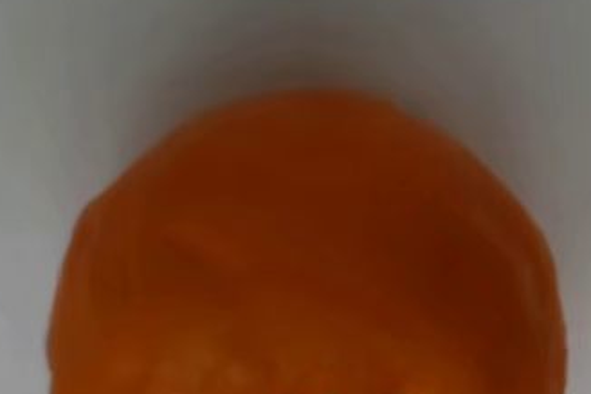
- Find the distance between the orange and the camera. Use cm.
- 14 cm
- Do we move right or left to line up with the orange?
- right
